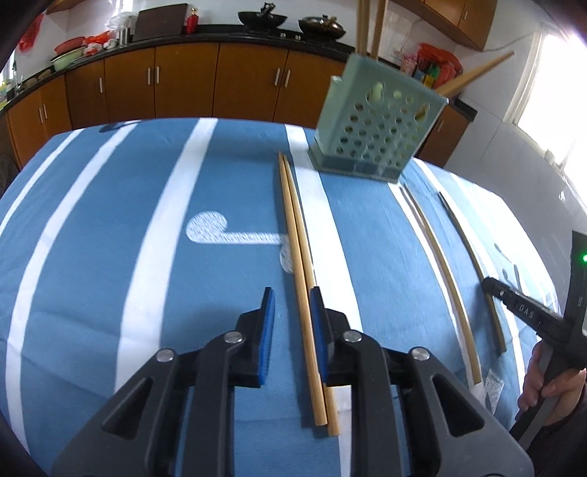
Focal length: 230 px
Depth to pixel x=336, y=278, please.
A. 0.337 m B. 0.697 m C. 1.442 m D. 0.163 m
D.
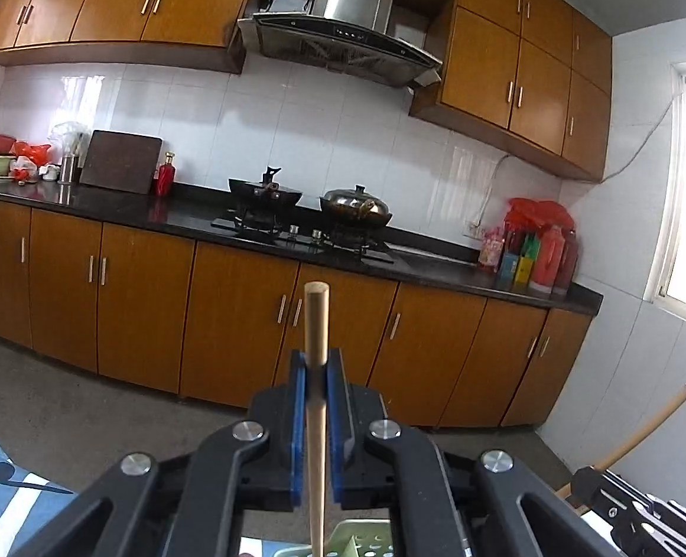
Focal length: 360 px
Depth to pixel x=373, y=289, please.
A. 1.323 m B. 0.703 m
A.
